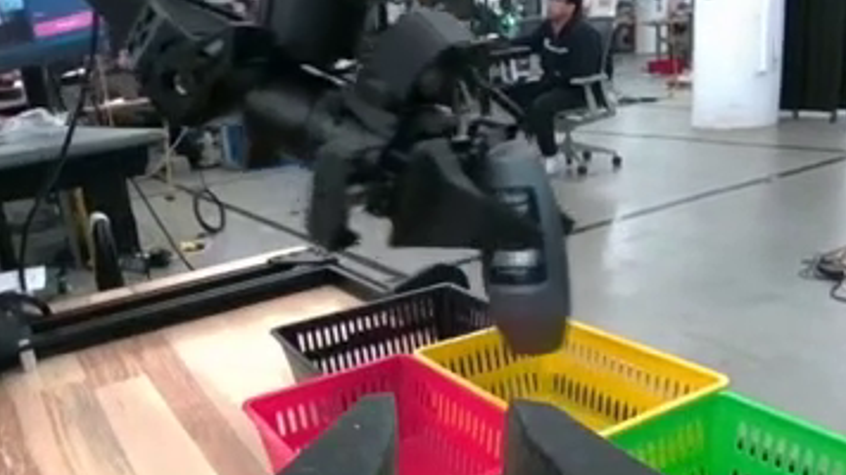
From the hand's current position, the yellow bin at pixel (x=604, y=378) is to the right.
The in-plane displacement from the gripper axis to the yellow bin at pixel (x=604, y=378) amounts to 13.0 cm right and 16.7 cm down.
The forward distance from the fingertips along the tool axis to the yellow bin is 33.8 cm.
